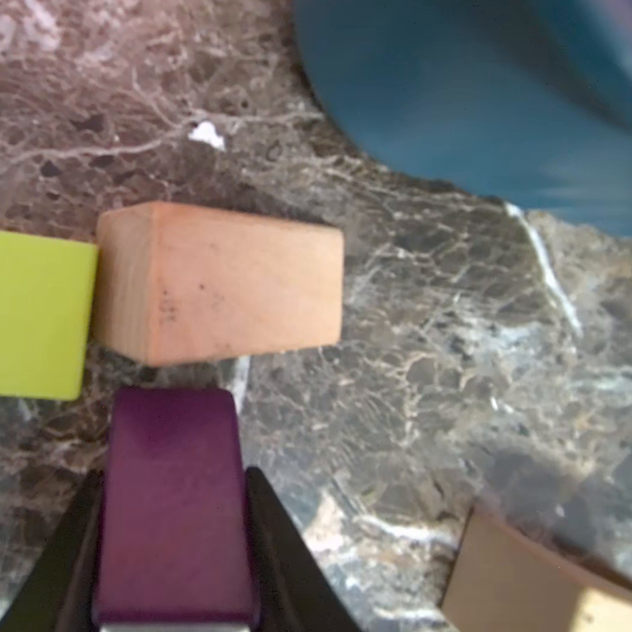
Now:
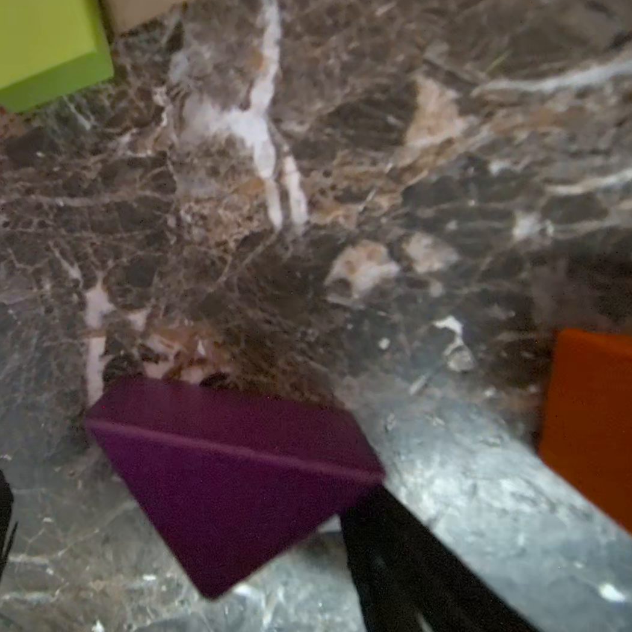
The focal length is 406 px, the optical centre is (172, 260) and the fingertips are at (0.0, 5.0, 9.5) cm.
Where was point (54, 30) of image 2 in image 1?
[38, 364]
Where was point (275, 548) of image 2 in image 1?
out of view
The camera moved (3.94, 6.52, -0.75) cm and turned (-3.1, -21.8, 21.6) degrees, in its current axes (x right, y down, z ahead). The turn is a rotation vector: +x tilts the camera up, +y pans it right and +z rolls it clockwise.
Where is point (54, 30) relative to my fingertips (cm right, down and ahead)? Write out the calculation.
Same point in image 1: (38, 364)
Lens distortion: small
Without the rotation = (38, 364) rotated by (3.1, 21.8, -21.6) degrees = (235, 350)
Parallax in y = 350 - 30 = 320 px
Pixels from centre = 350 - 260 = 90 px
Depth = (focal length * move down - pixels from centre * move ahead) / parallax = (406 * 6.52 - 90 * (-0.75)) / 320 = (2647.12 - (-67.5)) / 320 = 2714.62 / 320 = 8.5 cm
Right of the camera ≈ -2.5 cm
Down from the camera ≈ -4.5 cm
Offset = (right, down, depth) - fingertips = (-2.5, -4.5, 8.5) - (0.0, 5.0, 9.5) = (-2.5, -9.5, -1.0) cm
Is that point where the fingertips would close? no
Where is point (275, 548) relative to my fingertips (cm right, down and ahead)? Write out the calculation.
Same point in image 1: out of view, so can't triangulate
Depth ≈ 7.8 cm
Right of the camera ≈ 2.0 cm
Down from the camera ≈ 5.2 cm
Offset = (right, down, depth) - fingertips = (2.0, 5.2, 7.8) - (0.0, 5.0, 9.5) = (2.0, 0.2, -1.7) cm
Is that point where the fingertips would close? yes
